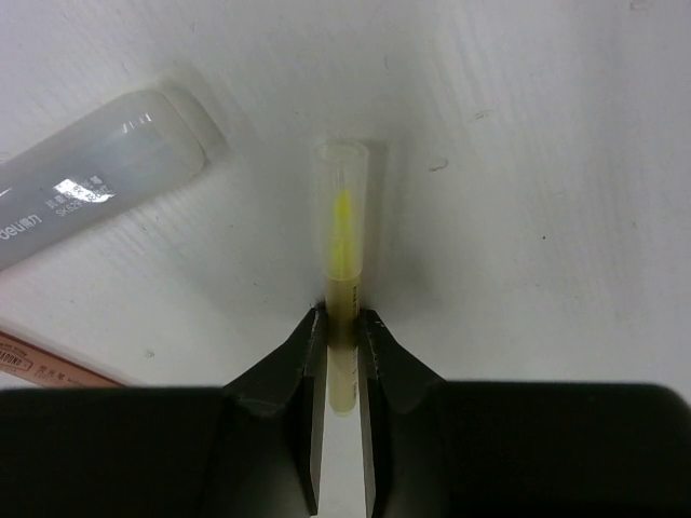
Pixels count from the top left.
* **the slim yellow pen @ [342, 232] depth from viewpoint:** 4.7 inches
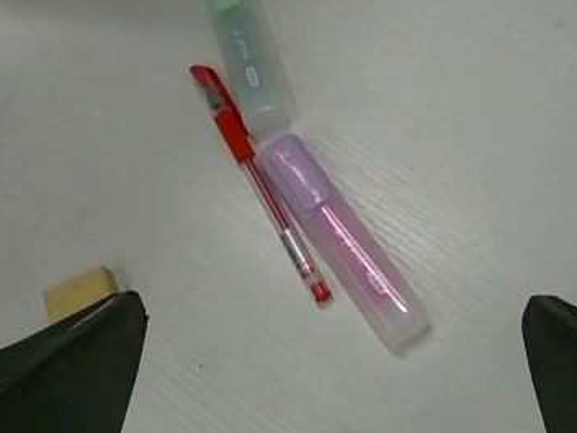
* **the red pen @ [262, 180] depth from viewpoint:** 12.8 inches
